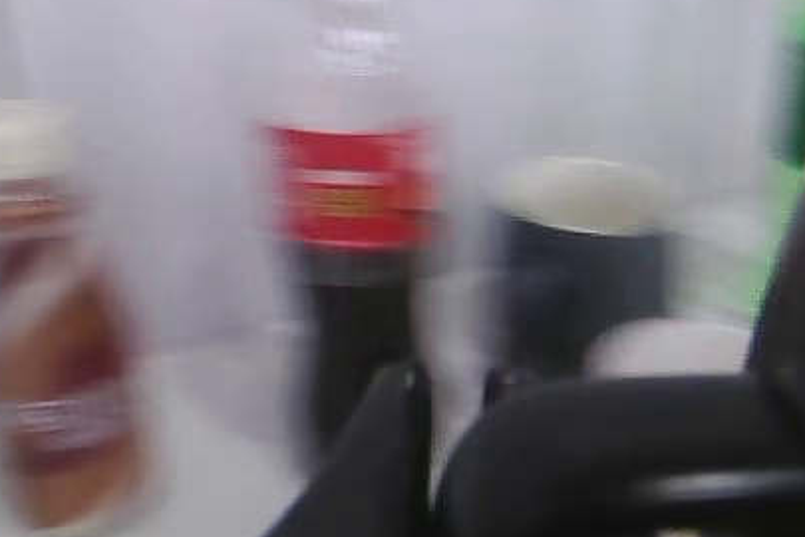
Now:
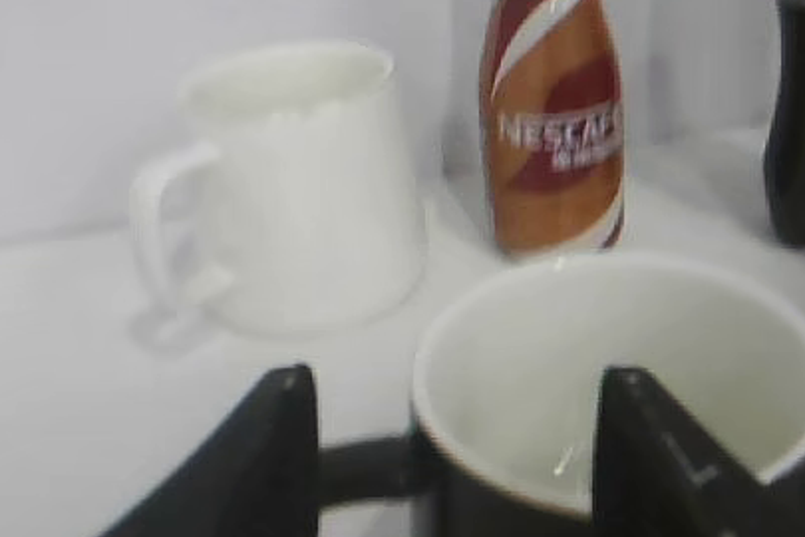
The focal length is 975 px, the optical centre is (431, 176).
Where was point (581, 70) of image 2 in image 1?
[76, 353]
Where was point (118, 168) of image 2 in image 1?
out of view
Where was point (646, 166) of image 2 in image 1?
[192, 376]
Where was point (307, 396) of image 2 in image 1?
on the gripper
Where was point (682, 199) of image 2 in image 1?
[222, 424]
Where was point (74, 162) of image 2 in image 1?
out of view
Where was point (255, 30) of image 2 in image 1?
out of view
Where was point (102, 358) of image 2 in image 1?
out of view
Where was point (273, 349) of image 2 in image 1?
out of view
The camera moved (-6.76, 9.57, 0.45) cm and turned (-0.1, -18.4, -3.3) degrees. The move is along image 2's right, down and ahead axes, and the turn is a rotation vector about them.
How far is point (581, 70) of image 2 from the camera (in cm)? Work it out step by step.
Same point in image 1: (76, 353)
Lens distortion: small
Corrected for the turn = (76, 353) rotated by (0.1, 18.4, 3.3) degrees = (395, 330)
Disparity in y = 330 - 70 = 260 px
Pixels from centre = 330 - 176 = 154 px
Depth = (focal length * move down - pixels from centre * move ahead) / disparity = (975 * 9.57 - 154 * 0.45) / 260 = (9330.75 - 69.3) / 260 = 9261.45 / 260 = 35.6 cm
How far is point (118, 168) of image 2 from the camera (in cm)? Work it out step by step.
Same point in image 1: out of view, so can't triangulate
Depth by eye: about 45.3 cm
